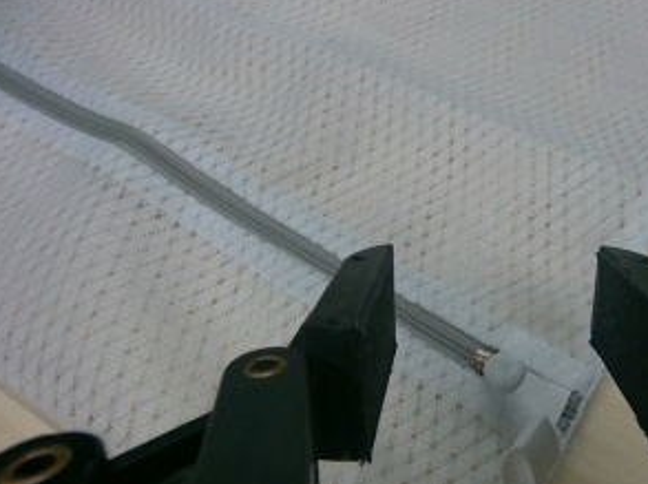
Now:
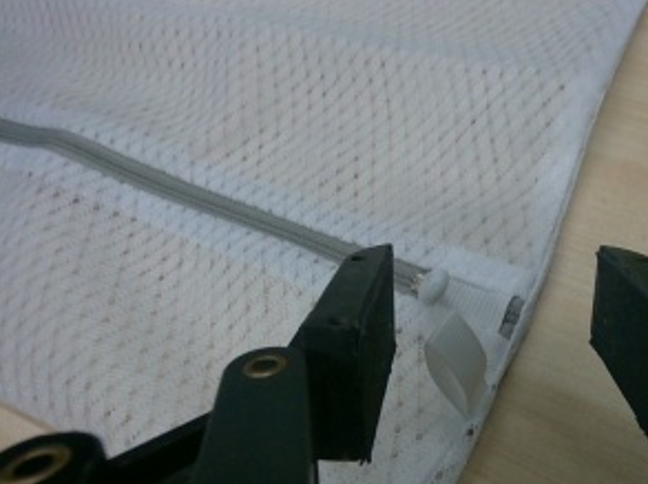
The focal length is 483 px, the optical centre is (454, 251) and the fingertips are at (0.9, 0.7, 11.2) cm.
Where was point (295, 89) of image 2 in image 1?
[375, 134]
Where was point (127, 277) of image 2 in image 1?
[182, 295]
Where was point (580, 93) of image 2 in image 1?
out of view
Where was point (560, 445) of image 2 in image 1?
out of view
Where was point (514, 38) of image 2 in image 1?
[591, 128]
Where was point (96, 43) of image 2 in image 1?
[175, 41]
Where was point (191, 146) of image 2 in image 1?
[264, 171]
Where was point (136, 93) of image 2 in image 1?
[210, 102]
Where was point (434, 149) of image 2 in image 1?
[506, 224]
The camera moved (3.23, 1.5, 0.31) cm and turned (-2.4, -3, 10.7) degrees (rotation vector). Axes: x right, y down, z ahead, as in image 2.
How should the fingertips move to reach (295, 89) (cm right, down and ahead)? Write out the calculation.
Match in image 1: (375, 134)
Lens distortion: small
With the camera's turn undone = (375, 134) rotated by (2.4, 3, -10.7) degrees = (378, 128)
Disparity in x = 378 - 295 = 83 px
Pixels from centre = 378 - 454 = -76 px
Depth = (focal length * move right - pixels from centre * move ahead) / disparity = (483 * 3.23 - (-76) * 0.31) / 83 = (1560.09 - (-23.56)) / 83 = 1583.65 / 83 = 19.1 cm
Right of the camera = (x - centre x) * depth / focal length = (295 - 454) * 19.1 / 483 = -6.3 cm
Down from the camera = (y - centre y) * depth / focal length = (89 - 251) * 19.1 / 483 = -6.4 cm
From the fingertips = (right, down, depth) - fingertips = (-6.3, -6.4, 19.1) - (0.9, 0.7, 11.2) = (-7.2, -7.1, 7.9) cm
Would the fingertips close on that exact spot? no
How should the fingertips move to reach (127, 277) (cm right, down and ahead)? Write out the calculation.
Match in image 1: (182, 295)
Lens distortion: small
With the camera's turn undone = (182, 295) rotated by (2.4, 3, -10.7) degrees = (226, 320)
Disparity in x = 226 - 127 = 99 px
Pixels from centre = 226 - 454 = -228 px
Depth = (focal length * move right - pixels from centre * move ahead) / disparity = (483 * 3.23 - (-228) * 0.31) / 99 = (1560.09 - (-70.68)) / 99 = 1630.77 / 99 = 16.5 cm
Right of the camera = (x - centre x) * depth / focal length = (127 - 454) * 16.5 / 483 = -11.2 cm
Down from the camera = (y - centre y) * depth / focal length = (277 - 251) * 16.5 / 483 = 0.9 cm
From the fingertips = (right, down, depth) - fingertips = (-11.2, 0.9, 16.5) - (0.9, 0.7, 11.2) = (-12.1, 0.2, 5.3) cm
Would the fingertips close on that exact spot? no
